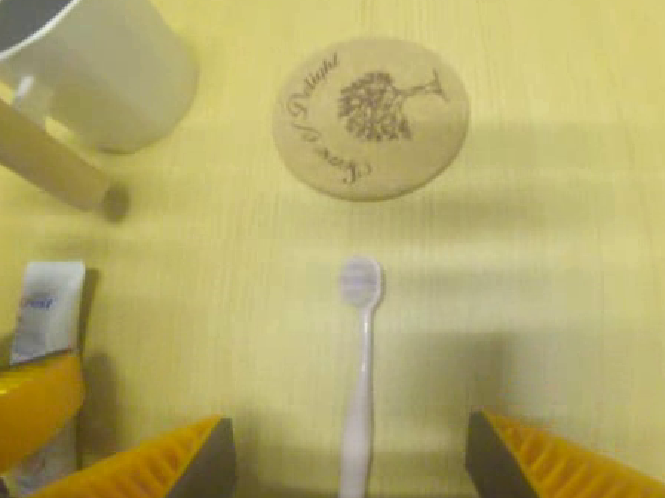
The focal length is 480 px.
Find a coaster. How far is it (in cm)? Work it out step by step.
Location: (370, 104)
Endpoints: (273, 118), (468, 118)
Apparent span = 468 - 273 = 195 px
True span ≈ 8.9 cm
Distance from the camera = focal length × true span / apparent span = 480 × 8.9 / 195 = 21.9 cm
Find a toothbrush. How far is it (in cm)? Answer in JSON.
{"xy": [362, 286], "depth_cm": 18.7}
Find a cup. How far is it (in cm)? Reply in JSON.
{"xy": [73, 37], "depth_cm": 14.7}
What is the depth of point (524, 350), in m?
0.170
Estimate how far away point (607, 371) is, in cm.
16.1
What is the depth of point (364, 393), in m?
0.172
